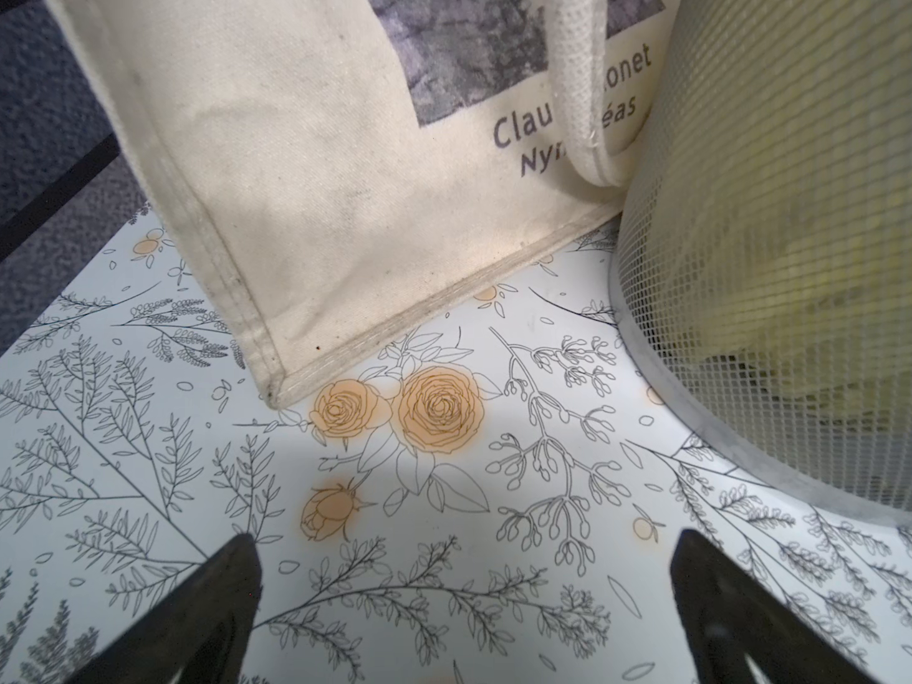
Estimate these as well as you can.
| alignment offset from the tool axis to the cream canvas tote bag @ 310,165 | left: 0.054 meters, up: 0.064 meters |
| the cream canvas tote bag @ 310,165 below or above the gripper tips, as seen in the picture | above |
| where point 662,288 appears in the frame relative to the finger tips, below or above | above |
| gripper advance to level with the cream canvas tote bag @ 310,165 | 0.094 meters |
